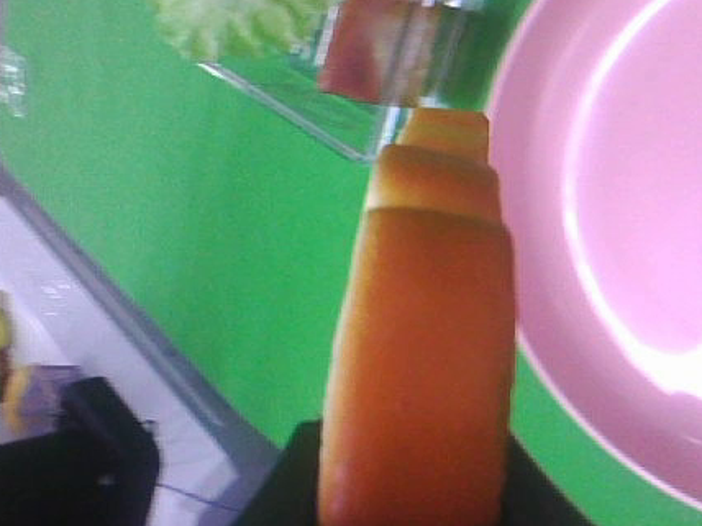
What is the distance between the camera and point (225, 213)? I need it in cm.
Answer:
49.7 centimetres
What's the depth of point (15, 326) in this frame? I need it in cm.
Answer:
123.9 centimetres
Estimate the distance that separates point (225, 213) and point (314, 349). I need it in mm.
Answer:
106 millimetres
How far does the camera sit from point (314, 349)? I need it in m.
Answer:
0.450 metres
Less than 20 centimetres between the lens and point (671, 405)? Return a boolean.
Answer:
False
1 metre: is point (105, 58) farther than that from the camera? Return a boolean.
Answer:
False
